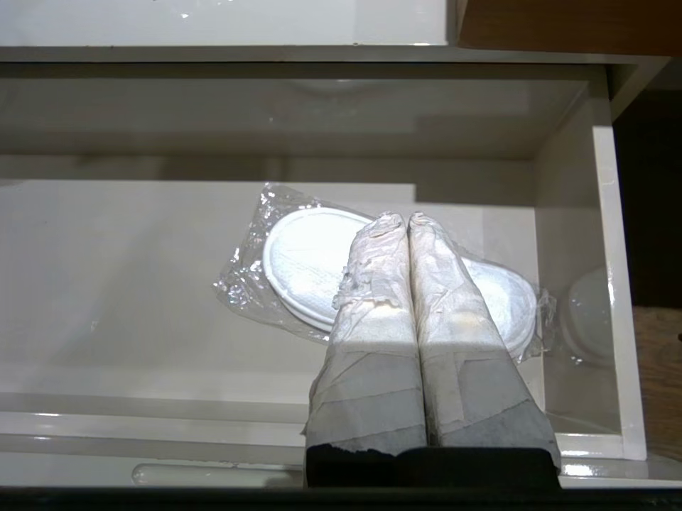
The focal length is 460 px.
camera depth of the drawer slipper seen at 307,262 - 46.2 cm
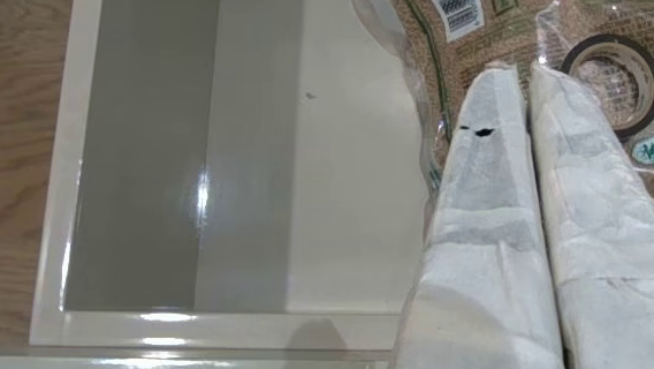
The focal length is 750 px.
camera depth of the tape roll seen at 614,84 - 42.7 cm
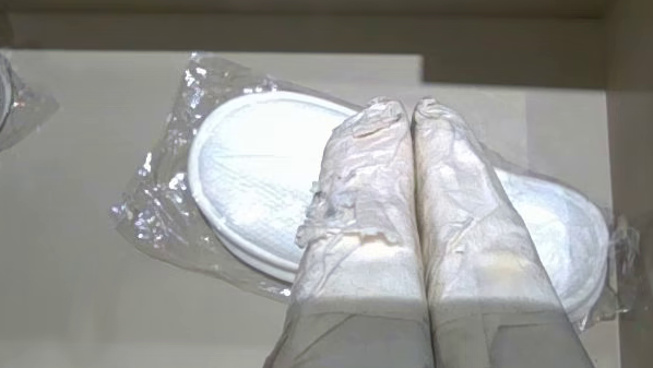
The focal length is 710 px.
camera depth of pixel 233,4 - 51.1 cm
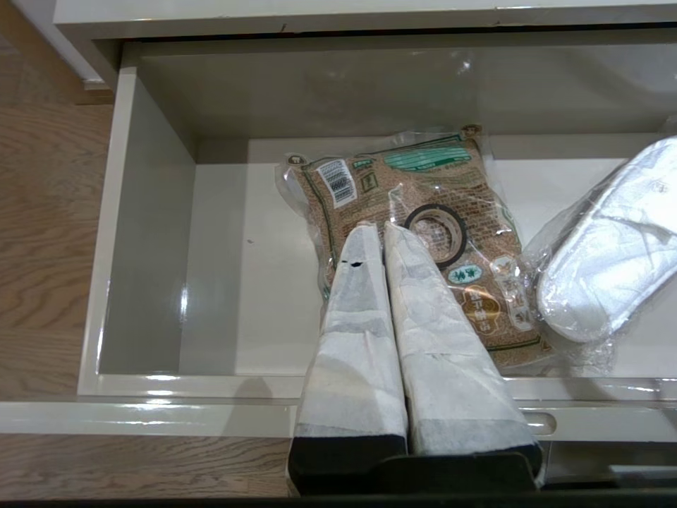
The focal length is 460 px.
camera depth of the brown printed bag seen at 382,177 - 47.7 cm
